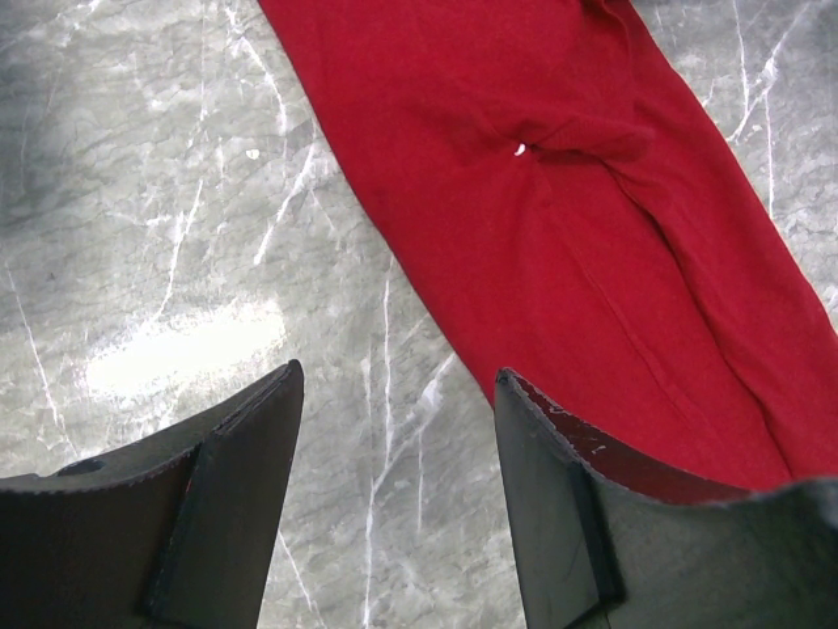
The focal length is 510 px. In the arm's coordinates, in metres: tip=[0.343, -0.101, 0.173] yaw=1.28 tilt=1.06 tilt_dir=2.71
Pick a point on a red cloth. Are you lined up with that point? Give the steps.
Red cloth: pixel (609, 262)
Going straight down, the gripper lands at: (343, 388)
Offset right in the image ~ 0.175 m
Offset up in the image ~ 0.088 m
Image right, in the arm's axes = (cos(yaw), sin(yaw)) = (cos(1.28), sin(1.28)) = (0.287, 0.958)
Image up, in the arm's axes = (-sin(yaw), cos(yaw)) = (-0.958, 0.287)
Move = offset right * image right + offset up * image up = 0.175 * (0.287, 0.958) + 0.088 * (-0.958, 0.287) = (-0.034, 0.193) m
Goal = tip + move = (0.343, -0.101) + (-0.034, 0.193) = (0.309, 0.092) m
Distance to move = sqrt((-0.034)**2 + 0.193**2) = 0.196 m
Lined up (within 0.02 m)? 0.196 >= 0.02, so no
